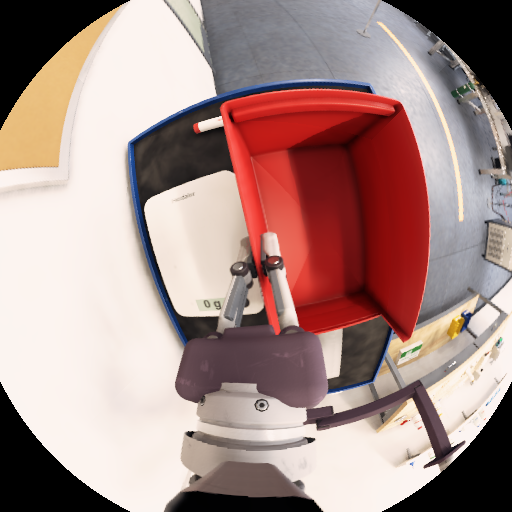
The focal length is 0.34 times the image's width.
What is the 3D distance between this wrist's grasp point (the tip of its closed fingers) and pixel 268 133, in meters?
0.119

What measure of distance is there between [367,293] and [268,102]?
27.0cm

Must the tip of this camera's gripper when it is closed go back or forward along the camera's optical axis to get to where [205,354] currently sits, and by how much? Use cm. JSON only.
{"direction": "back", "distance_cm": 7.6}

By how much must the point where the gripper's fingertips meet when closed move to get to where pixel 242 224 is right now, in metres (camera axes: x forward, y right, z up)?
(0.098, -0.021, 0.040)

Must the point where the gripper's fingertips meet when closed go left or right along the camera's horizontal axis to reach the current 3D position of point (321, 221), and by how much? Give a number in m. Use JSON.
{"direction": "right", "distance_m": 0.084}

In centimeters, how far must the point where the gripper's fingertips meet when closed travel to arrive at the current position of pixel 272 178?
12.3

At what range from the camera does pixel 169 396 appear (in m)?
0.238

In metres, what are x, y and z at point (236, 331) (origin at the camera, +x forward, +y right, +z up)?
(0.063, -0.008, -0.030)

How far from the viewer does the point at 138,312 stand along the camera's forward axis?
0.797 ft

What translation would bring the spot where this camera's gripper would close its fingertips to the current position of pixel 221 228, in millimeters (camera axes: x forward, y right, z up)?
(103, -50, 36)

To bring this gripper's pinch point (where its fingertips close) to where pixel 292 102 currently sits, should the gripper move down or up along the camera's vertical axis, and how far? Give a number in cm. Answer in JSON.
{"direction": "up", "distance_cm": 10.4}

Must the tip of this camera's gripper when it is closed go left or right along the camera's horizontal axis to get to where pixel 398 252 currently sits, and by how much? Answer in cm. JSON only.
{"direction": "right", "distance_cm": 14.9}

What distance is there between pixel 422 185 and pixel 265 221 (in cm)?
18.3

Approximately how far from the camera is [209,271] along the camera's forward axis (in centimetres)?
25.4

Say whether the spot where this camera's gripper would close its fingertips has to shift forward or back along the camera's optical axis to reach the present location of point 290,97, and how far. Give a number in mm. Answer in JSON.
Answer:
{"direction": "back", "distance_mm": 49}

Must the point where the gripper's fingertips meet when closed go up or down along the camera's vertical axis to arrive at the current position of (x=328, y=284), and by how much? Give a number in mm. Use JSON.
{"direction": "down", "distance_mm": 44}

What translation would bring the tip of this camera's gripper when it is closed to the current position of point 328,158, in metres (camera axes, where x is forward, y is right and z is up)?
(0.059, 0.093, 0.127)

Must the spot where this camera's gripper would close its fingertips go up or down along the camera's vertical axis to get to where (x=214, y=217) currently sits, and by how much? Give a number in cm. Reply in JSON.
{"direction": "up", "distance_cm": 5.1}

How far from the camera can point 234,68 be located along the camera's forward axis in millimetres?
821
